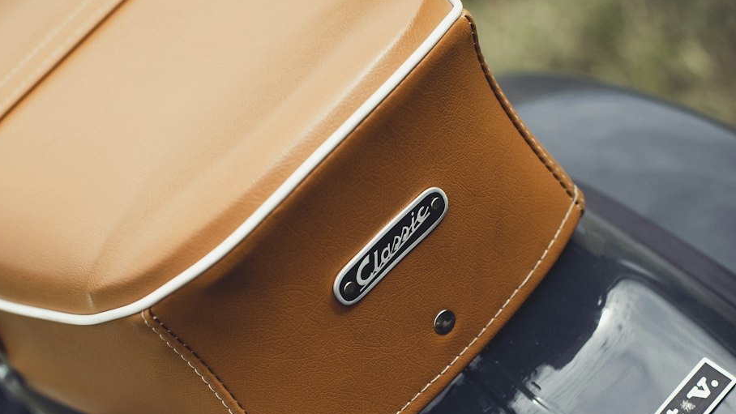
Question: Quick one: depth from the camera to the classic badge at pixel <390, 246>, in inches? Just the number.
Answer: 20.1

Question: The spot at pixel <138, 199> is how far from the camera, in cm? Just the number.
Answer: 51.0

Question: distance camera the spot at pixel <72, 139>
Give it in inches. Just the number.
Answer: 21.7

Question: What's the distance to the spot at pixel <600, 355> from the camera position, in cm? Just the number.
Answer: 54.9

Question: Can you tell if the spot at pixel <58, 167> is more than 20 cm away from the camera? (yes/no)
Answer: yes

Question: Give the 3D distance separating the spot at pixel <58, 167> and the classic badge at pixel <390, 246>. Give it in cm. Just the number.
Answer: 15.7

